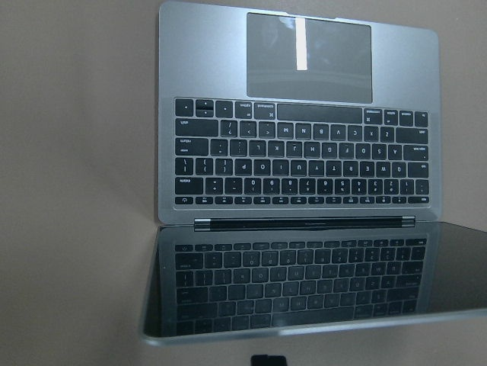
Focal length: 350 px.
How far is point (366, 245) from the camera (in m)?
0.28
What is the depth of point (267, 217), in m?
0.35
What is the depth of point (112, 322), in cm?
32.9
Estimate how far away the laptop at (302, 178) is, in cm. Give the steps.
Physical span ≈ 30.4 cm
Opposite edges: (158, 172), (440, 185)
Span in pixels = √((440 - 158)² + (185 - 172)²) = 282 px
Depth = focal length · physical span / span in pixels = 350 · 30.4 / 282 = 37.7 cm
